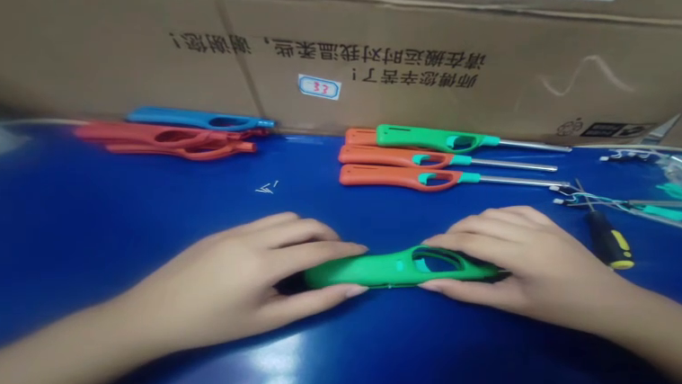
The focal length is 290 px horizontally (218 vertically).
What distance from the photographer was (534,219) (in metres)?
0.205

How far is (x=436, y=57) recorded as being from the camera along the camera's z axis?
0.956ft

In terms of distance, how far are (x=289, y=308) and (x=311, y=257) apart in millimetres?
45

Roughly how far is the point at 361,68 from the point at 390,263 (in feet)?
0.830

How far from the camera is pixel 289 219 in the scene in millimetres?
209

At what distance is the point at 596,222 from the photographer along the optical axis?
0.264 metres

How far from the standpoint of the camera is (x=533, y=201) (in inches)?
11.86

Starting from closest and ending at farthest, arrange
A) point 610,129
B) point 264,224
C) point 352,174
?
point 264,224, point 352,174, point 610,129

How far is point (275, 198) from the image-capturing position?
0.317 metres

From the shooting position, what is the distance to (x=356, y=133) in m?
0.366

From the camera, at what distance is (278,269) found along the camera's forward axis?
0.167m

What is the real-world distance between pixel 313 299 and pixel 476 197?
22.8 centimetres

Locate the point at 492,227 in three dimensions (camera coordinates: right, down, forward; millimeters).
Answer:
(108, 33, 190)

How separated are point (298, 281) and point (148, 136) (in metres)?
0.257

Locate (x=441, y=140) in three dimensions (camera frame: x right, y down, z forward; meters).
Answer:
(0.122, -0.082, 0.348)

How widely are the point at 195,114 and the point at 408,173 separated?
250mm

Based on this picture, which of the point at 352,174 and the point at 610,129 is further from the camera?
the point at 610,129

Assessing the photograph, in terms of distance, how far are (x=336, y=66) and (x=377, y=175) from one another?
0.474 ft

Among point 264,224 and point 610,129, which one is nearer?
point 264,224

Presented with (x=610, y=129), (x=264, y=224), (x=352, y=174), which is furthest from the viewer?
(x=610, y=129)

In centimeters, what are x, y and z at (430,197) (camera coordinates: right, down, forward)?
(9.8, 0.7, 30.7)

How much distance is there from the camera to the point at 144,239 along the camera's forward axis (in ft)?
1.046
